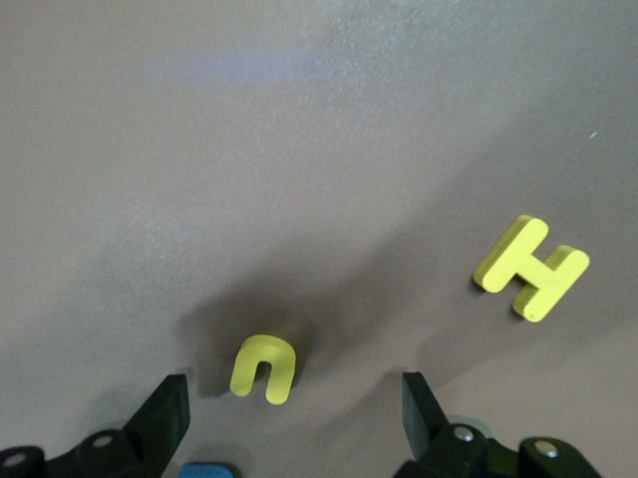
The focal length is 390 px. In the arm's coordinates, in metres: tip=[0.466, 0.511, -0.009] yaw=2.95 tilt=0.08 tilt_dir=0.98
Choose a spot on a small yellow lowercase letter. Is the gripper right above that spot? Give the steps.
Small yellow lowercase letter: at (283, 372)
Going straight down, the gripper lands at: (295, 380)
Offset right in the image ≈ -0.003 m
Offset up in the image ≈ 0.012 m
Image right, in the arm's axes = (cos(yaw), sin(yaw)) = (cos(2.95), sin(2.95)) = (-0.982, 0.190)
Image up, in the arm's axes = (-sin(yaw), cos(yaw)) = (-0.190, -0.982)
Move = offset right × image right + offset up × image up = -0.003 × (-0.982, 0.190) + 0.012 × (-0.190, -0.982) = (0.001, -0.012) m
Goal = tip + move = (0.466, 0.511) + (0.001, -0.012) = (0.467, 0.499) m
Length of the move = √(0.001² + (-0.012)²) = 0.012 m
Lined up (within 0.02 m)? 0.012 < 0.02, so yes
